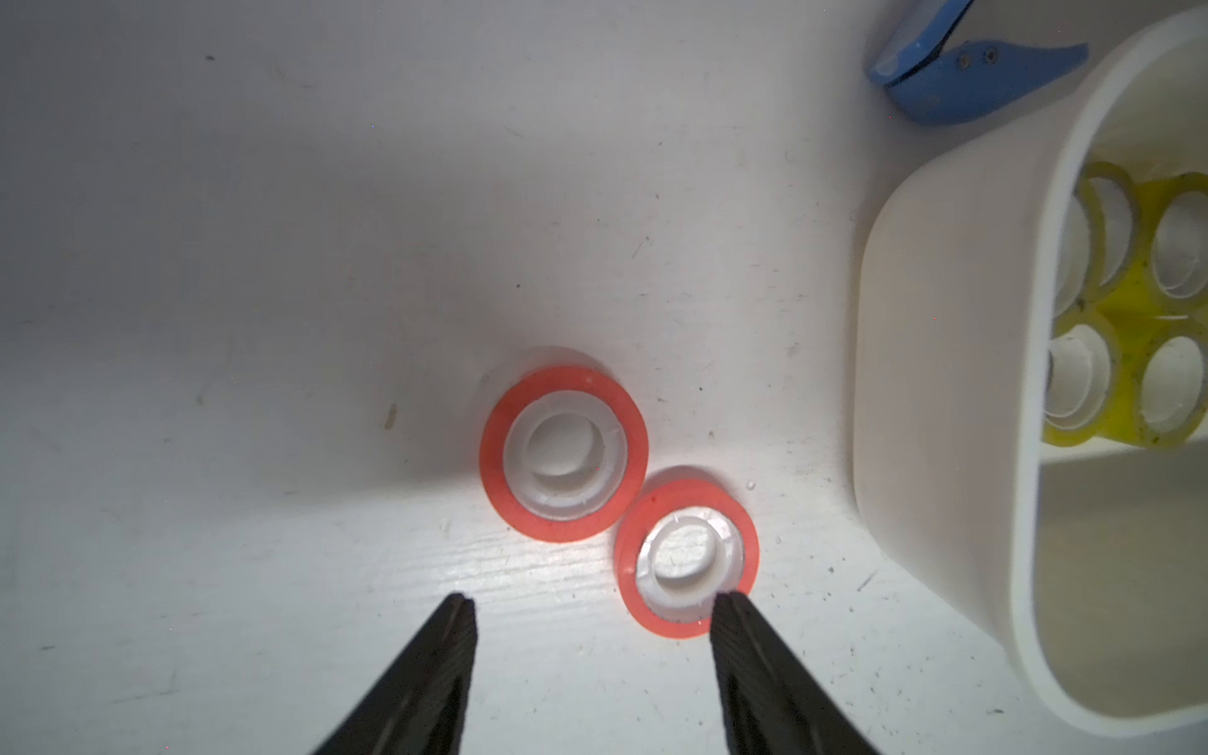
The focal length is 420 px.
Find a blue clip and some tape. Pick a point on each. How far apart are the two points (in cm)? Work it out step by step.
Blue clip: at (945, 87), depth ≈ 13.4 cm
Tape: at (564, 452), depth ≈ 14.1 cm
Difference in the image plane ≈ 16.4 cm
Depth difference = 14.1 - 13.4 = 0.7 cm
Total distance = √(difference in the image plane² + depth difference²) = √(16.4² + 0.7²) = 16.4 cm
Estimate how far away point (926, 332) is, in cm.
11.8
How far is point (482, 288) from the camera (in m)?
0.13
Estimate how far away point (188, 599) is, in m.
0.12
